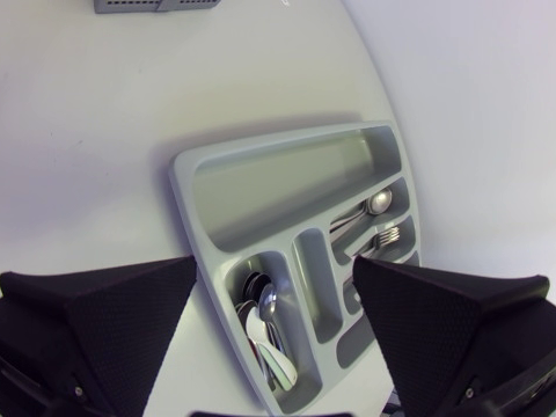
Question: how far between the drawer tray at pixel [283, 174] and the spot at [357, 345]
[centimeters]
Answer: 23.4 cm

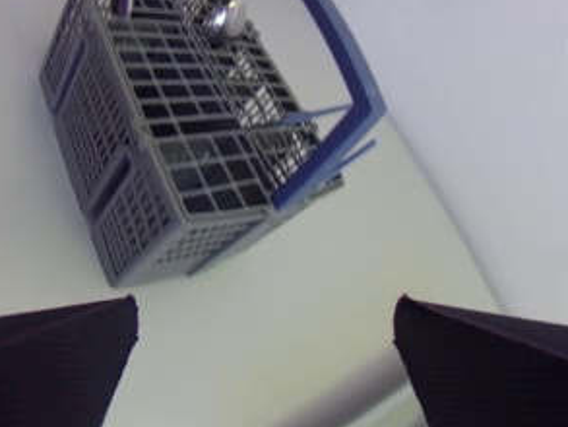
Question: how far between the spot at [437, 321] and the basket at pixel [177, 131]
[centimeters]
Answer: 19.4 cm

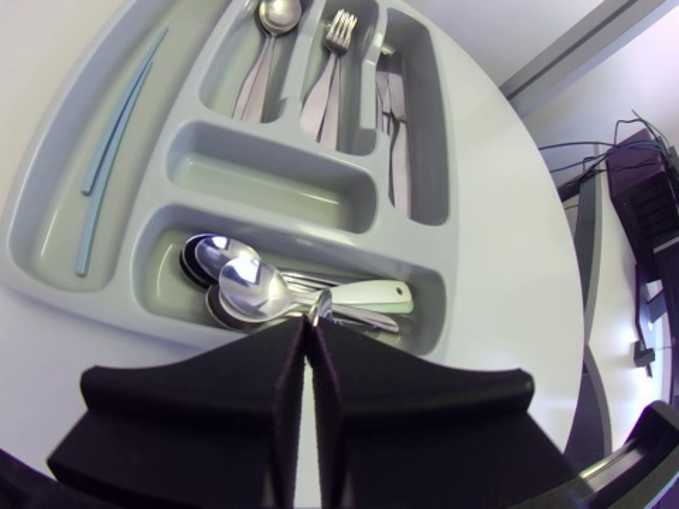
Question: how far between the spot at [326, 10] and the spoons at pixel [244, 280]
[centimeters]
Answer: 29.6 cm

